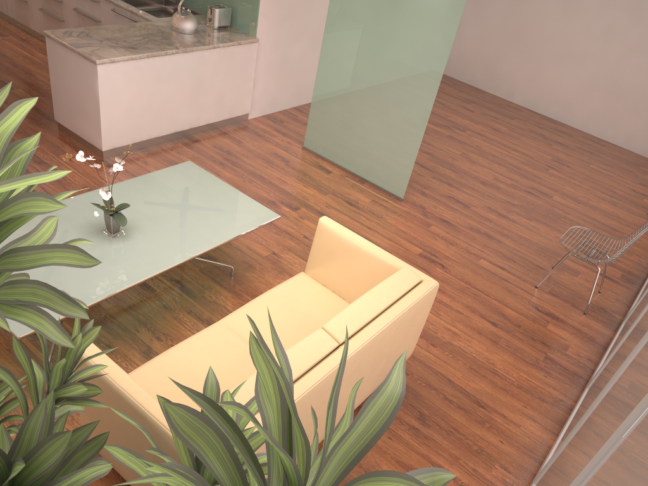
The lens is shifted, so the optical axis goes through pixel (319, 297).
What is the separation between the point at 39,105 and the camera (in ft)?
18.7

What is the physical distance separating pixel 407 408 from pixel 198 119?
152 inches

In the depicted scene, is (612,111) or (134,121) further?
(612,111)

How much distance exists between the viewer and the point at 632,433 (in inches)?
55.6

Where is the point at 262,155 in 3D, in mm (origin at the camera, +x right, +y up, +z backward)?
(-596, 1463, -5784)

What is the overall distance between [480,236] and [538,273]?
65 cm

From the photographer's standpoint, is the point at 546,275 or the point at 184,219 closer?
the point at 184,219

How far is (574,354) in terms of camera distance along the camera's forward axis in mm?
4221

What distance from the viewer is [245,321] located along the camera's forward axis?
3207 millimetres

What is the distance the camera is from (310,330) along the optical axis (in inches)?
128

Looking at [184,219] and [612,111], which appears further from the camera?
[612,111]

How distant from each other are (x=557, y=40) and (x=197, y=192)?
6.75 meters

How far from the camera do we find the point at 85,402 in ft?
5.83

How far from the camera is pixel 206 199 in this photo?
3871 millimetres

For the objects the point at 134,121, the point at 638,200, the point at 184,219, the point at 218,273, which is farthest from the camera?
the point at 638,200

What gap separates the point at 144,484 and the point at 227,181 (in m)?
3.39

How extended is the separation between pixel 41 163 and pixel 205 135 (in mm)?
1681

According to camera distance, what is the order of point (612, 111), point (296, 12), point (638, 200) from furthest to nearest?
1. point (612, 111)
2. point (638, 200)
3. point (296, 12)

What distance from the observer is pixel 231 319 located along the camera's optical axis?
3201mm

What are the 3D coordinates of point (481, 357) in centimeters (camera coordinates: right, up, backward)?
(115, -43, -400)

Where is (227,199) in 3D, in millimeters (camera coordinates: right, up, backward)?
(-649, 690, -3922)

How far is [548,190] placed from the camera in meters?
6.50

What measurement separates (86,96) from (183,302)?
2.32 metres
